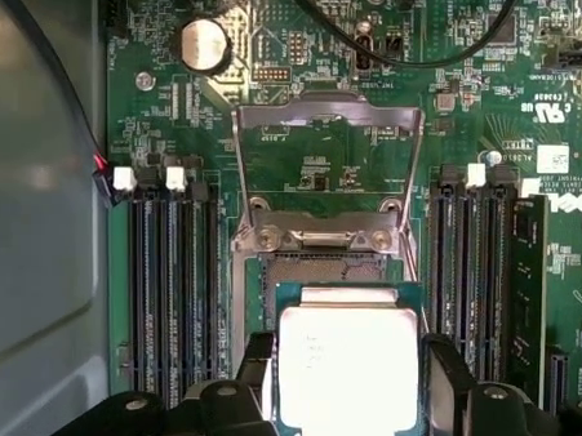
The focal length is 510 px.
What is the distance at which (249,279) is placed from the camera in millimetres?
213

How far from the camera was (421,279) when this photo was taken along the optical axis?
0.209 meters

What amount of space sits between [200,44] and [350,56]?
0.061m

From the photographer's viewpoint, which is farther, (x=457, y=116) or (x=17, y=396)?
(x=457, y=116)

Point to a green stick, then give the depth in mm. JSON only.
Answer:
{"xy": [528, 271], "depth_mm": 187}

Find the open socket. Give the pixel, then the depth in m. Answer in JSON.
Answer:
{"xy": [323, 268], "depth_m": 0.208}

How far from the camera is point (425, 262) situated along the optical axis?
0.209 meters

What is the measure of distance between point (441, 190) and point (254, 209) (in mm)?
75

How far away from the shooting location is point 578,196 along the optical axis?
20.5 centimetres

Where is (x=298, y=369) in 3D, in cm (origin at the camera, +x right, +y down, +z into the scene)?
(0.2, 4.2, 14.4)

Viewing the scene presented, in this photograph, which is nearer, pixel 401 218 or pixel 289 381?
pixel 289 381

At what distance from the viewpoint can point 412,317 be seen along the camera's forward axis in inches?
5.60

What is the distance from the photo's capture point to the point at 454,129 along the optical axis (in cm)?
20.5

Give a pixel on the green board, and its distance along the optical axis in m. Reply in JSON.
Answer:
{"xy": [323, 160], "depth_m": 0.209}

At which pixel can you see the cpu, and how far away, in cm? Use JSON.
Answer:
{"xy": [349, 368], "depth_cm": 14.2}

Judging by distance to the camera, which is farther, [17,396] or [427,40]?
[427,40]

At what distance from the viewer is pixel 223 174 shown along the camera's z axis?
0.212m

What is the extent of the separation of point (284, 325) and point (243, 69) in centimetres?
11.2

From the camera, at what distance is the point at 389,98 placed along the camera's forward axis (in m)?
0.205

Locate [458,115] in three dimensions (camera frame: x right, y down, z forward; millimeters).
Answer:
(69, -42, 205)

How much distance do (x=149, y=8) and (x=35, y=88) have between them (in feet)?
0.221
